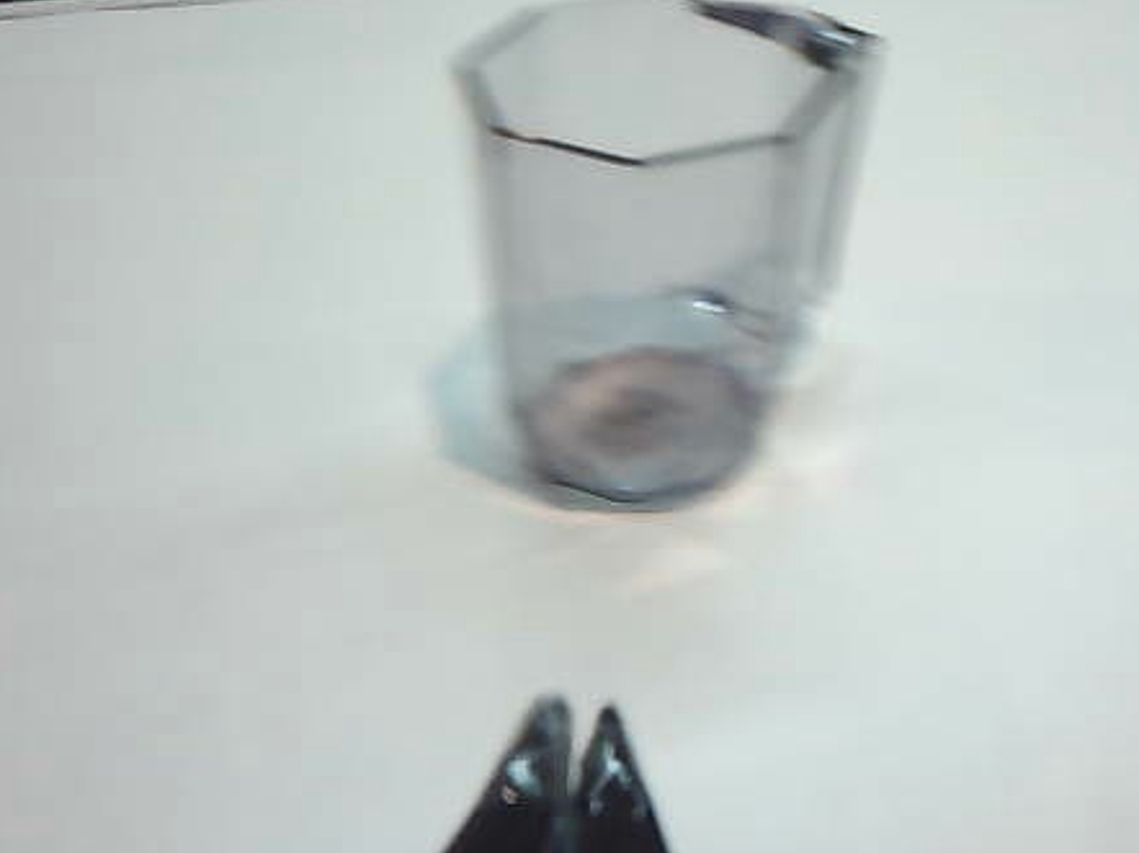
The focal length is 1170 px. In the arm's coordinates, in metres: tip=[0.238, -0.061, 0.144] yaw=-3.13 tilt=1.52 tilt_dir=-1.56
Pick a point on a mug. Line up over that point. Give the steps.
Mug: at (653, 243)
Where the gripper would land: below the picture
Offset right in the picture ≈ 0.000 m
Offset up in the picture ≈ 0.144 m
Picture right, in the arm's axes = (cos(yaw), sin(yaw)) = (cos(-3.13), sin(-3.13)) = (-1.000, -0.012)
Picture up, in the arm's axes = (-sin(yaw), cos(yaw)) = (0.012, -1.000)
Move = offset right × picture right + offset up × picture up = 0.000 × (-1.000, -0.012) + 0.144 × (0.012, -1.000) = (0.002, -0.144) m
Target = tip + move = (0.238, -0.061) + (0.002, -0.144) = (0.240, -0.205) m
Distance to move = √(0.002² + (-0.144)²) = 0.144 m
Lined up before the move (within 0.02 m)? 0.144 ≥ 0.02, so no
